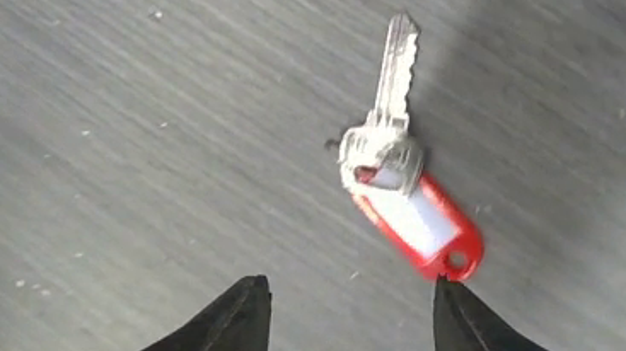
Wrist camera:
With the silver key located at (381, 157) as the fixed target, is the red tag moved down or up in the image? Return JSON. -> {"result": "up"}
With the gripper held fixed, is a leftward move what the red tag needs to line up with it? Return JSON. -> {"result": true}
